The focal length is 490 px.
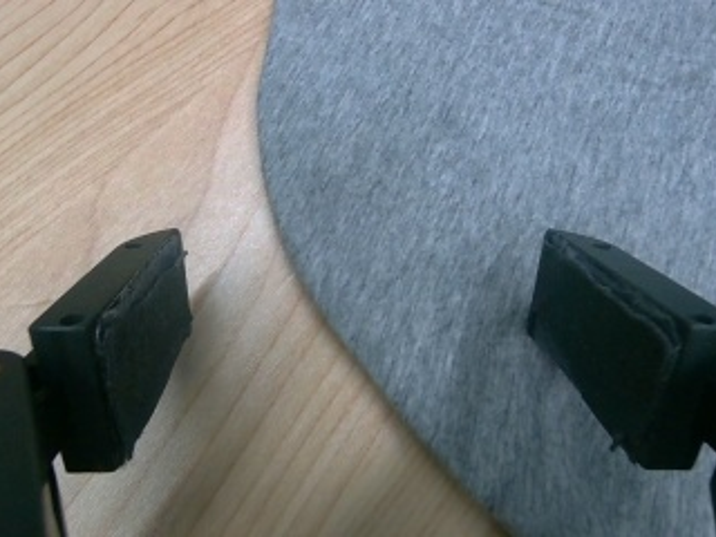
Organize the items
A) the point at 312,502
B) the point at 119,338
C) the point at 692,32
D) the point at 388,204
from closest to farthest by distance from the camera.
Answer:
the point at 119,338, the point at 312,502, the point at 388,204, the point at 692,32

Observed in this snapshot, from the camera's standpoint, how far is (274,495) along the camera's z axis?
92 millimetres

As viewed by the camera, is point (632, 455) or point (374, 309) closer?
point (632, 455)

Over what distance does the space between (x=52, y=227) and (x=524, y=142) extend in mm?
114

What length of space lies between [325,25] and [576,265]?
95 mm

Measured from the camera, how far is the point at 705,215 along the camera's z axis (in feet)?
0.392

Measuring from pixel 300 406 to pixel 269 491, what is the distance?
0.055 ft

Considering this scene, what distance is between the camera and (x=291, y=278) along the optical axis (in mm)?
107

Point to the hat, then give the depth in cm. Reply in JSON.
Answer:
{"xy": [549, 124], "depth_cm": 12.6}

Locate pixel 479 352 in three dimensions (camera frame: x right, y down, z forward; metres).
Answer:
(0.026, 0.018, 0.106)

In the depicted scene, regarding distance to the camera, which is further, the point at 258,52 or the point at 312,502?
the point at 258,52

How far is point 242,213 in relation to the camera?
112 millimetres

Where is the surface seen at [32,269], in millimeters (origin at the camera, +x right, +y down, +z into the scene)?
(-72, 0, 102)

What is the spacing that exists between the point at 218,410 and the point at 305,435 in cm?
1.8

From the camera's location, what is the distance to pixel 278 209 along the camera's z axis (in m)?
0.113

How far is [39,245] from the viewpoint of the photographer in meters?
0.104

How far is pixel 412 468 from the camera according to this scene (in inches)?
3.80

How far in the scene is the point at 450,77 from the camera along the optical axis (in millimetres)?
130
